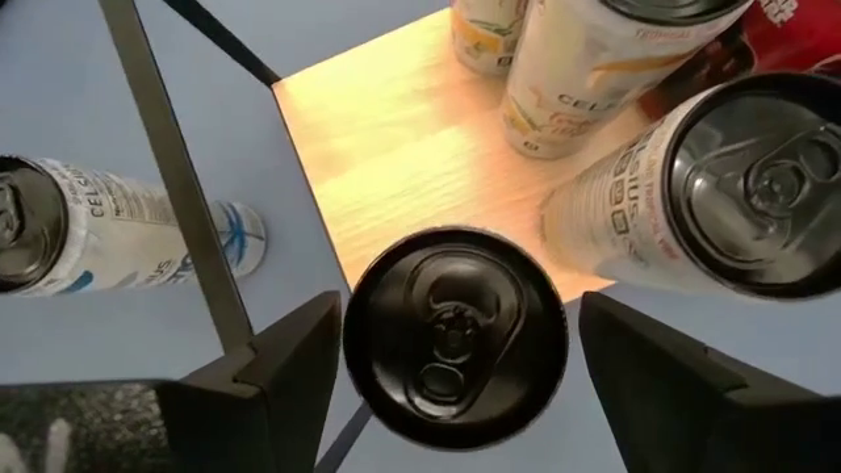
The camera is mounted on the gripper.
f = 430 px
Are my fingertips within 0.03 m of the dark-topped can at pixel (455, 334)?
Yes.

